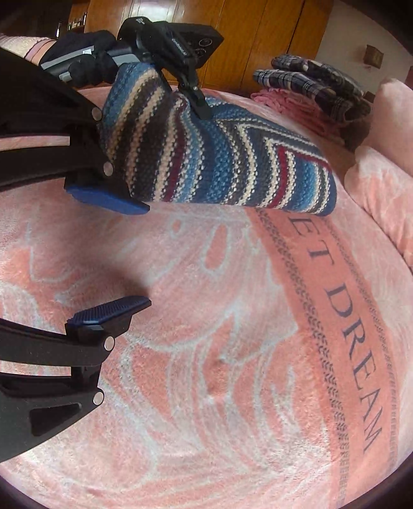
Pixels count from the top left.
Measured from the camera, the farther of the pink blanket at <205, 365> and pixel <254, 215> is pixel <254, 215>.
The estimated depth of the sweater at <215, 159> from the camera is 0.14 m.
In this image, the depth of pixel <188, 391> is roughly 0.09 m.
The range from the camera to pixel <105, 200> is 0.08 m.
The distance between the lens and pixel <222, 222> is 0.17 m.
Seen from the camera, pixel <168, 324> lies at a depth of 0.11 m.
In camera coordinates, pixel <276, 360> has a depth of 0.11 m.
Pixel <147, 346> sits 0.10 m from the camera.
